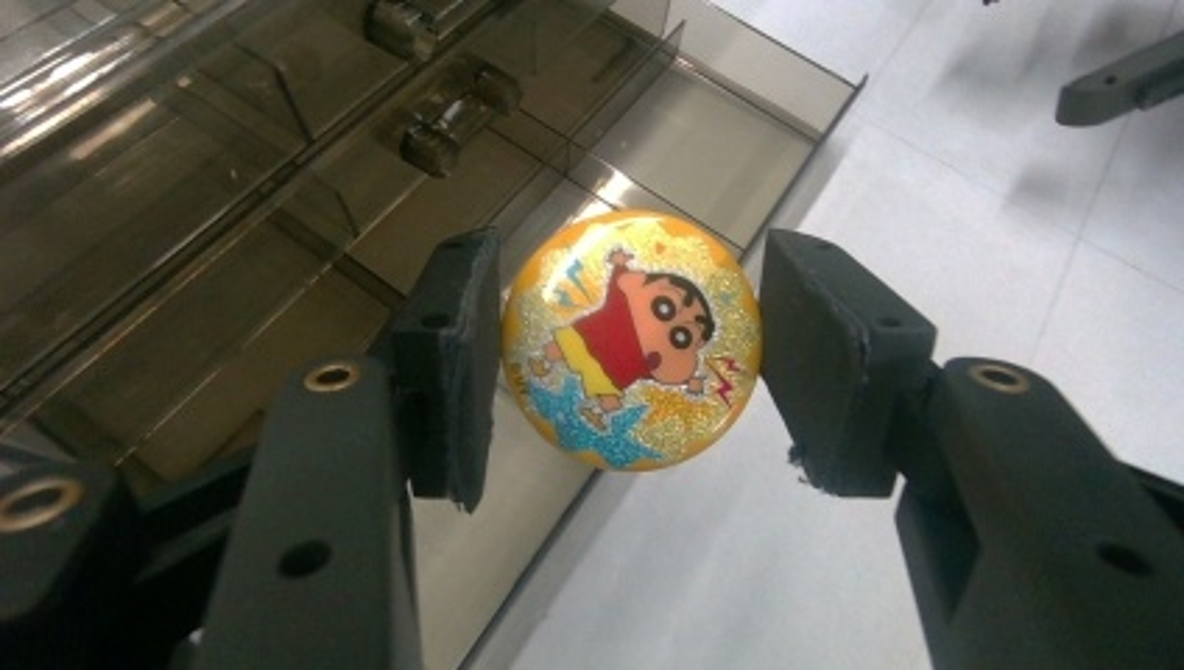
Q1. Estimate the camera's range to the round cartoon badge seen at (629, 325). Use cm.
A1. approx. 9.2 centimetres

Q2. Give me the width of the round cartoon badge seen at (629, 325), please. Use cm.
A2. approx. 3.9 centimetres

